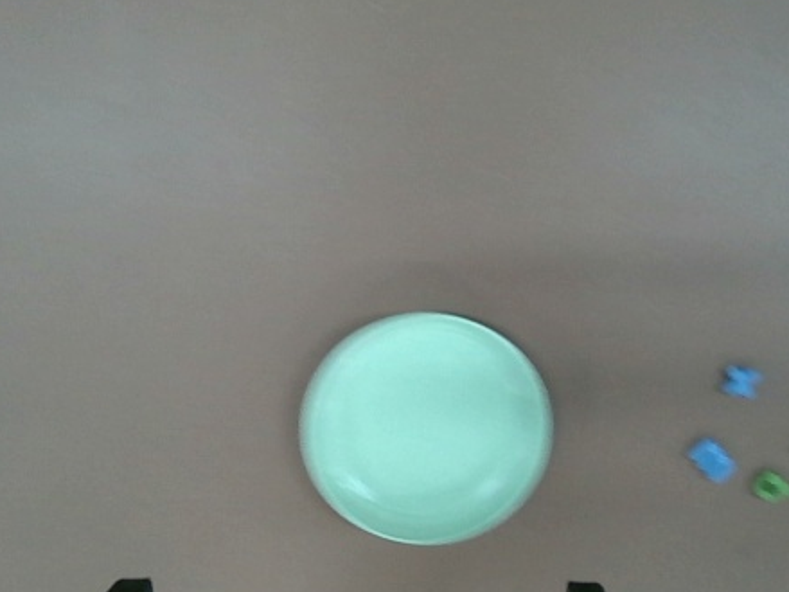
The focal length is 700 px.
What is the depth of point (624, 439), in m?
0.61
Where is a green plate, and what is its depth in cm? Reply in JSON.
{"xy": [426, 418], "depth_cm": 59.3}
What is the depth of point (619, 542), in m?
0.64
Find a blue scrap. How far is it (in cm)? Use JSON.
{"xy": [710, 457], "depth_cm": 61.6}
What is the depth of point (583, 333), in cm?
58.8
